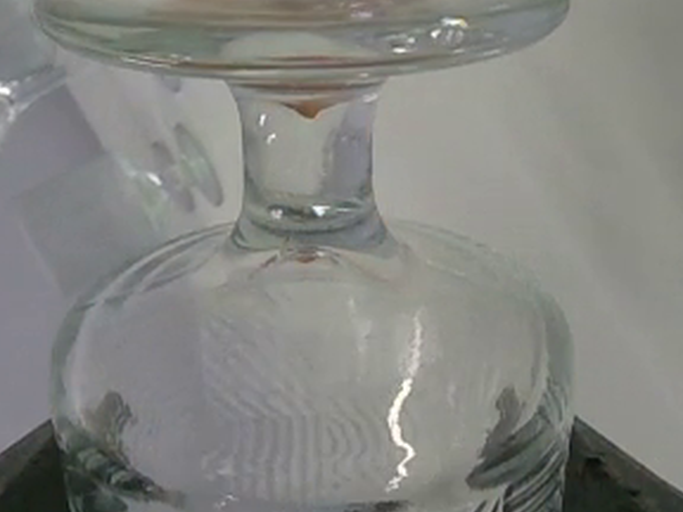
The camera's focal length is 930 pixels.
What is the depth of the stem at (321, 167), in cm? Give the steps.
Real size ~ 1.4 cm
Edge pixels: (245, 167), (371, 167)
Size in the image = 371 - 245 = 126 px
Depth = focal length * real size / size in the image = 930 * 1.4 / 126 = 10.3 cm
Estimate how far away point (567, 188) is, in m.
0.221
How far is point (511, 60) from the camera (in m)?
0.215
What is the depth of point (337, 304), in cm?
10.7
